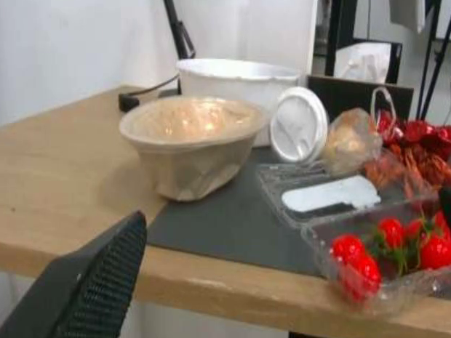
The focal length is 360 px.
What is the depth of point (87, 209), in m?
0.351
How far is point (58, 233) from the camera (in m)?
0.310
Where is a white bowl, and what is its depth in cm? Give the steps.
Location: (201, 125)
Opposite edges: (177, 97), (228, 180)
Size in pixels = √((228 − 177)² + (180 − 97)²) = 97 px
Real size ≈ 11.6 cm
Depth = focal length × real size / size in pixels = 360 × 11.6 / 97 = 43.1 cm
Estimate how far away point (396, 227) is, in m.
0.320
